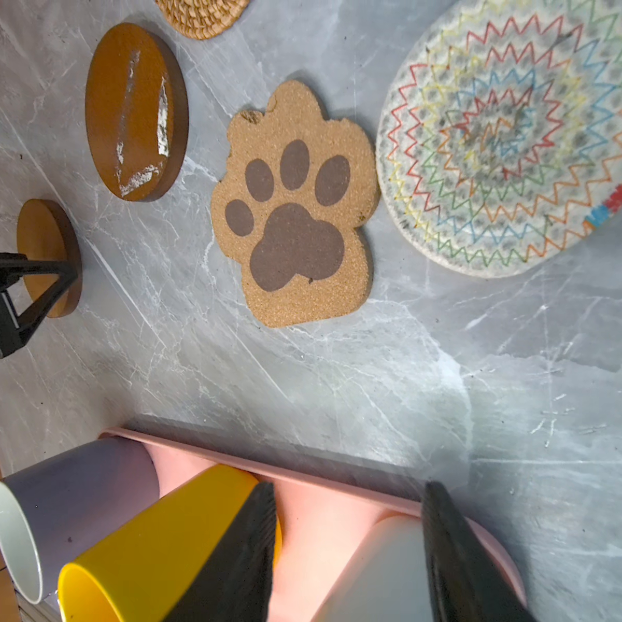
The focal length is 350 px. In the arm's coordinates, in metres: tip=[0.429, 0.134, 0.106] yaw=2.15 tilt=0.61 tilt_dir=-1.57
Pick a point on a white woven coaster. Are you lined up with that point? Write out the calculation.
White woven coaster: at (514, 135)
Spot straight below the gripper: (443, 385)
Offset right in the picture ≈ 0.026 m
Offset up in the picture ≈ 0.104 m
Picture right, in the arm's axes = (cos(yaw), sin(yaw)) = (cos(2.15), sin(2.15)) = (-0.547, 0.837)
Picture up, in the arm's axes = (-sin(yaw), cos(yaw)) = (-0.837, -0.547)
Move = offset right × picture right + offset up × picture up = 0.026 × (-0.547, 0.837) + 0.104 × (-0.837, -0.547) = (-0.101, -0.035) m
New position = tip + move = (0.429, 0.134) + (-0.101, -0.035) = (0.328, 0.099) m
Length of the move = √((-0.101)² + (-0.035)²) = 0.107 m
Lined up (within 0.02 m)? 0.107 ≥ 0.02, so no
